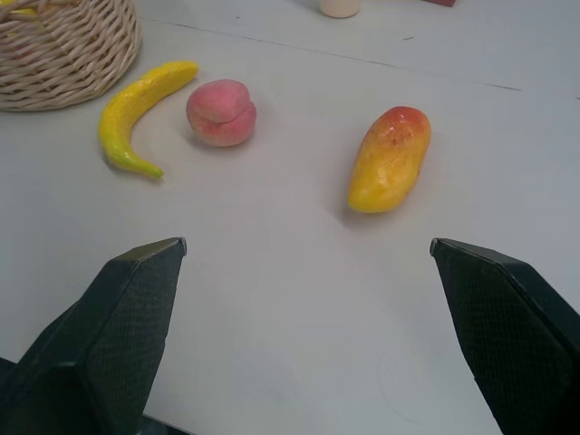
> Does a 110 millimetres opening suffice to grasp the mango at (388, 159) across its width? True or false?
true
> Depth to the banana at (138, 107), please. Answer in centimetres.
34.4 centimetres
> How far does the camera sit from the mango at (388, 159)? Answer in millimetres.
265 millimetres
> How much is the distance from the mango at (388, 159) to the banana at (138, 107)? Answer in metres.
0.241 metres
